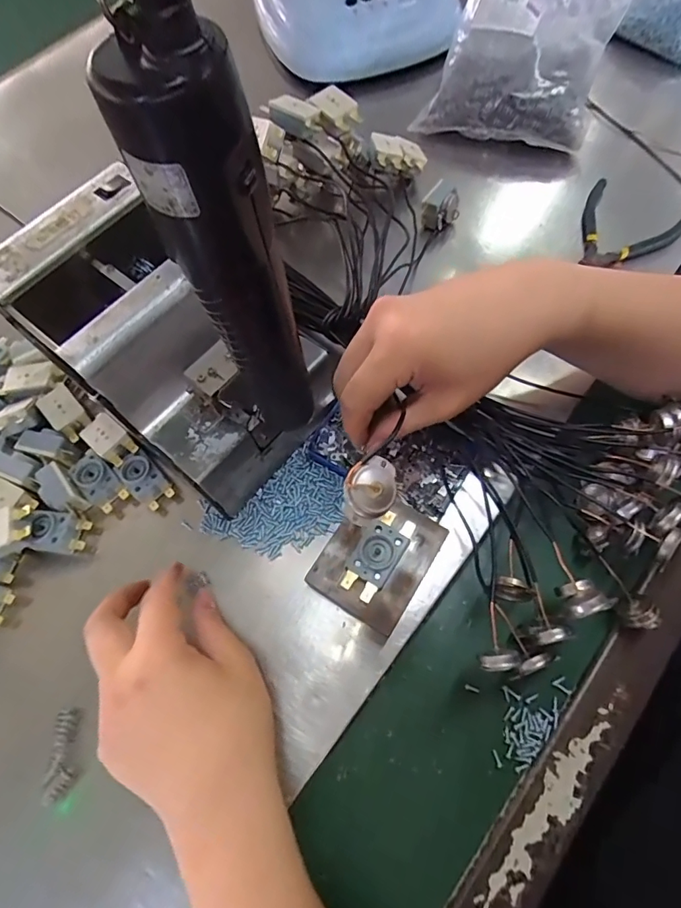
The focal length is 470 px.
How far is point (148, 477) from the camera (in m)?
0.36
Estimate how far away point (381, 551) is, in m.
0.30
